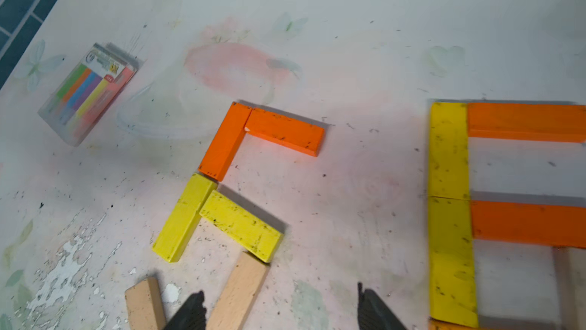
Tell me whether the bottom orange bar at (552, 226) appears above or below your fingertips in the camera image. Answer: above
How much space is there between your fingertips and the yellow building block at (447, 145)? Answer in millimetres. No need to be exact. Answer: 222mm
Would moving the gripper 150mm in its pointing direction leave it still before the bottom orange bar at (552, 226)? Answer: no
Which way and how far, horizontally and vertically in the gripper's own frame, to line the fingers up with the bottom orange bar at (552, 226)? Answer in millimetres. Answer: right 216mm; down 46mm
